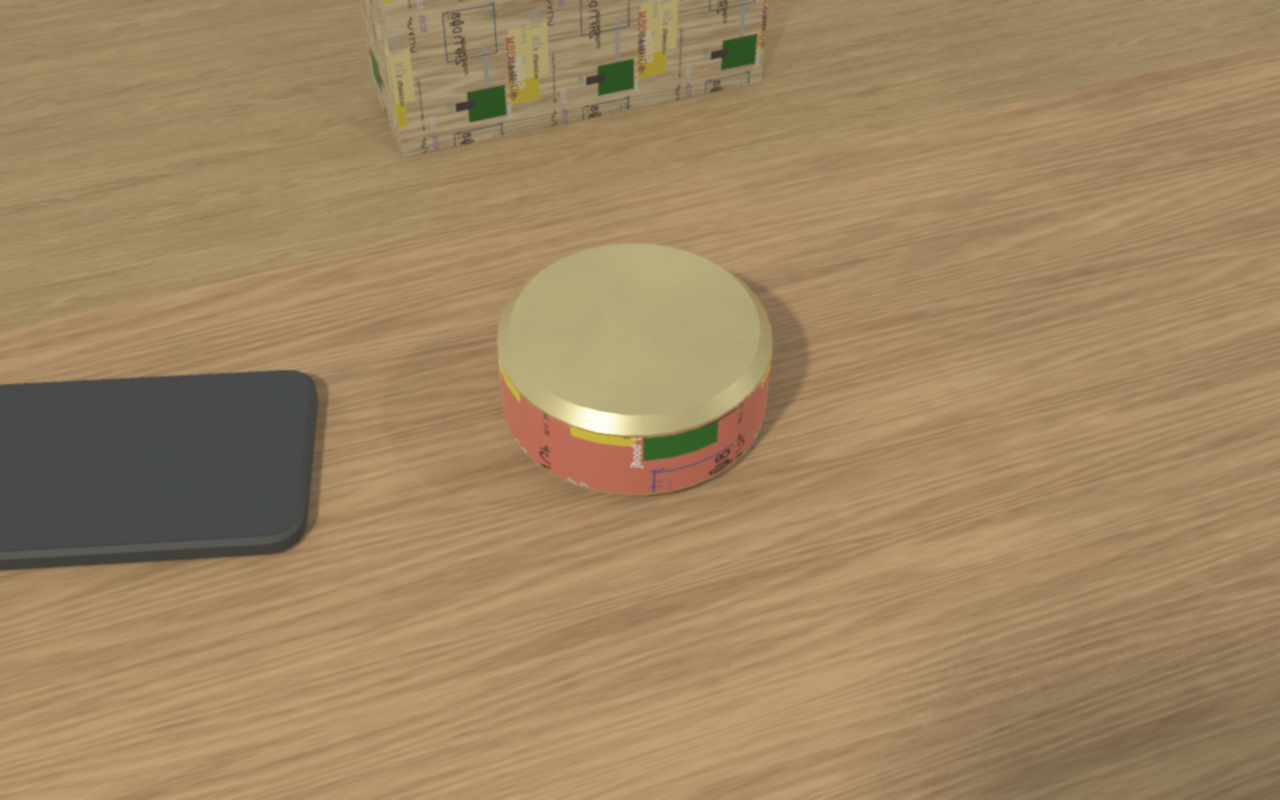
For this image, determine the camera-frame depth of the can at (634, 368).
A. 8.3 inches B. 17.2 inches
B. 17.2 inches

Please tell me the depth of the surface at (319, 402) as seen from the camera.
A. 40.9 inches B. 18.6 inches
B. 18.6 inches

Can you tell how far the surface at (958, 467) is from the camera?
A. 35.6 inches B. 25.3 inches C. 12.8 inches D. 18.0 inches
D. 18.0 inches

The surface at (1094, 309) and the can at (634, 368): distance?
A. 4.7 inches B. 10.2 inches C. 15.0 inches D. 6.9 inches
D. 6.9 inches

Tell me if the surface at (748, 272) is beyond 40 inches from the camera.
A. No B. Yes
A. No

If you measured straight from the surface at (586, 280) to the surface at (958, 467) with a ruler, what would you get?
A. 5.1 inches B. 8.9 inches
A. 5.1 inches

